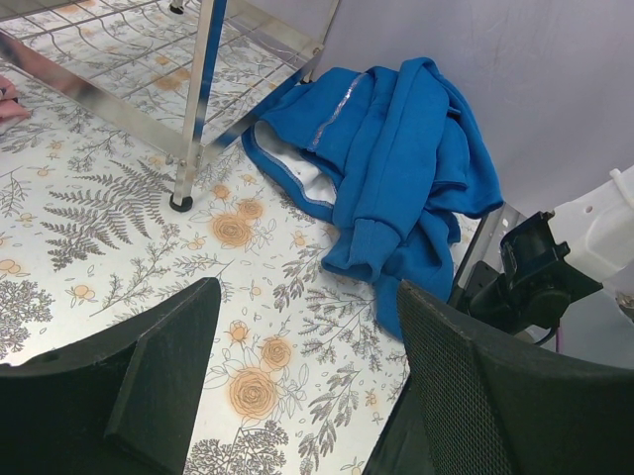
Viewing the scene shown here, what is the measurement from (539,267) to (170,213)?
36.0cm

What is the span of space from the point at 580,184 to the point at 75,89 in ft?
2.267

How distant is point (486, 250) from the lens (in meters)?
0.571

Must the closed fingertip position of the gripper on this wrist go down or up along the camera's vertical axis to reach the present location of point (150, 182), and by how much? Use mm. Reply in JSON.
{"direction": "up", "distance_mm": 81}

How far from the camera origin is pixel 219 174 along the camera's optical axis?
18.10 inches

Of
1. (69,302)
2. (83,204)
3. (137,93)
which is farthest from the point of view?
(137,93)

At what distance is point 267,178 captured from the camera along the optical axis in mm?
488

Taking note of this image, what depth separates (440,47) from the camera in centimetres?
58.4

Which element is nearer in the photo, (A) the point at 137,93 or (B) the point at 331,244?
(B) the point at 331,244

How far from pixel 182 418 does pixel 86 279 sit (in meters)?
0.263

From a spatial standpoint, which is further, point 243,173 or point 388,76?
point 388,76

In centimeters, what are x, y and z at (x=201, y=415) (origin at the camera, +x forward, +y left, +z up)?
(29.2, 8.1, -13.2)

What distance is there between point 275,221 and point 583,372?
0.398 metres

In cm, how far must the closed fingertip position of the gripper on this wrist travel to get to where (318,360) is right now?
22.7

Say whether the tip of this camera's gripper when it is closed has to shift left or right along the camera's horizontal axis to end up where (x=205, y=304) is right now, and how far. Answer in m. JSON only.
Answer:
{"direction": "left", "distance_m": 0.034}

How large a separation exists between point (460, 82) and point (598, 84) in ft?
0.591

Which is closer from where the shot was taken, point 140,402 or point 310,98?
point 140,402

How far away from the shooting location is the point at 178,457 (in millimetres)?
106

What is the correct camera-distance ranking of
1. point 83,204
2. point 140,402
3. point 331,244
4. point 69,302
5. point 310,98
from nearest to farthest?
point 140,402
point 69,302
point 83,204
point 331,244
point 310,98

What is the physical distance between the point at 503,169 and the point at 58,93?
647 millimetres

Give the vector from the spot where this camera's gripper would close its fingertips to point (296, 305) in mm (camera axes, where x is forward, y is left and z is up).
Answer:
(237, 11, -46)

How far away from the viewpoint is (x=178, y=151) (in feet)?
1.222

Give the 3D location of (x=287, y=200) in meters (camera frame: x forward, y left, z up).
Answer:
(0.476, 0.026, 0.050)

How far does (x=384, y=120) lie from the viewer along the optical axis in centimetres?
52.2

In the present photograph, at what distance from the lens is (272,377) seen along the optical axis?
331 millimetres

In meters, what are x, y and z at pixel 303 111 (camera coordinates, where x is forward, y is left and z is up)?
(0.524, 0.007, 0.176)

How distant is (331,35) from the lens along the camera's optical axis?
2.098 feet
